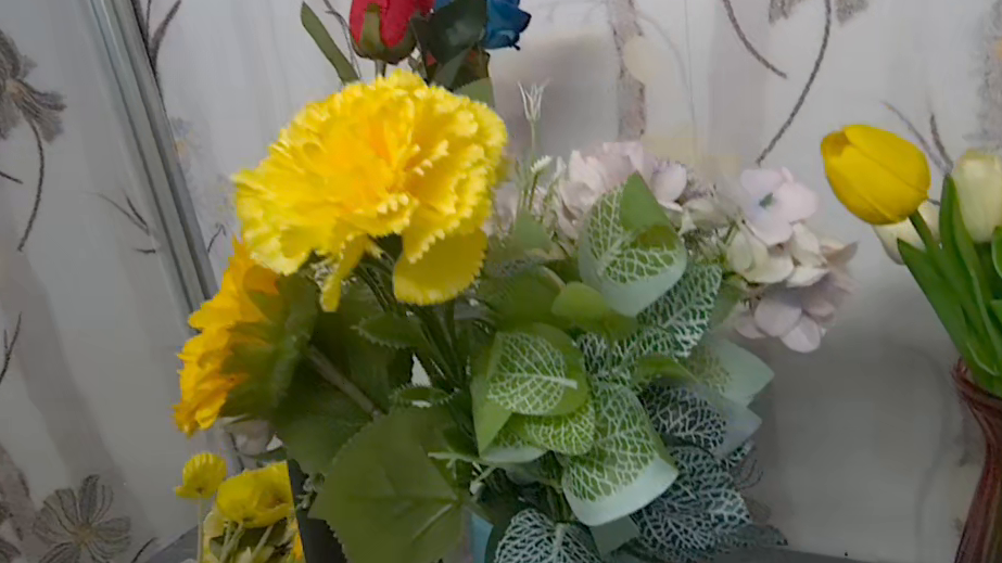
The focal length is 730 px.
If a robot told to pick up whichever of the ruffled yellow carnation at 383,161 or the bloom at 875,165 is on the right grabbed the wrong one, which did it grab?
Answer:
The ruffled yellow carnation
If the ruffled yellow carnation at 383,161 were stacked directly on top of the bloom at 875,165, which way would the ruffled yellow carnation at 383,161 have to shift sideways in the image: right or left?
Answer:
Right
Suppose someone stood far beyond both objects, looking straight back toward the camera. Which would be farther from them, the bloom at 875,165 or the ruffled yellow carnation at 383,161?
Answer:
The ruffled yellow carnation
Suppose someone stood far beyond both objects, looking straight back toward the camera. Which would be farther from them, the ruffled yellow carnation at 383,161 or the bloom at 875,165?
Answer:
The ruffled yellow carnation
